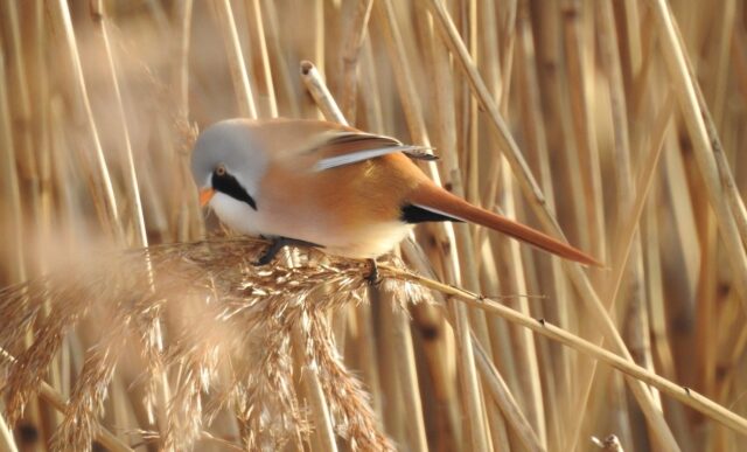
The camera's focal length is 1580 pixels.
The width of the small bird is 0.043 meters.
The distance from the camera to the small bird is 0.561 meters.
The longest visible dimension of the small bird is 0.148 meters.
